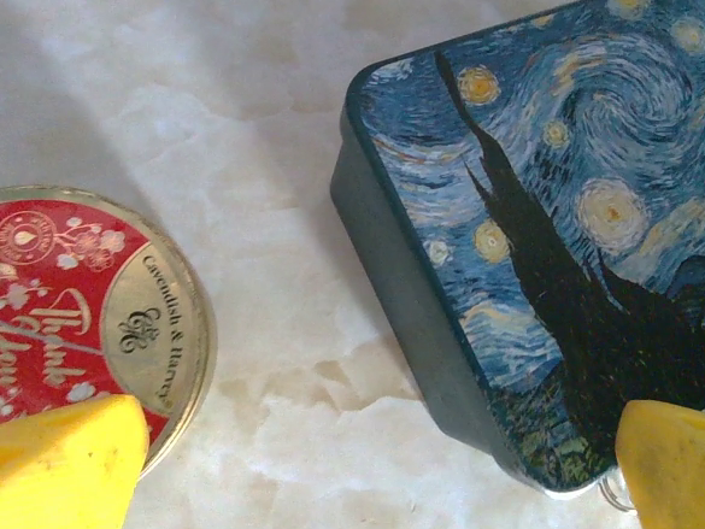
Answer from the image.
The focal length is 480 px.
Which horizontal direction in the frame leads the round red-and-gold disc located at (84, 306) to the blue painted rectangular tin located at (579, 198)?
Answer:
Right.
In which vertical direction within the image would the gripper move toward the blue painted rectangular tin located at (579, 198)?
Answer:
Up.
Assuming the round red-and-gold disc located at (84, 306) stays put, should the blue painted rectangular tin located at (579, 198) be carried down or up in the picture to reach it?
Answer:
Down.
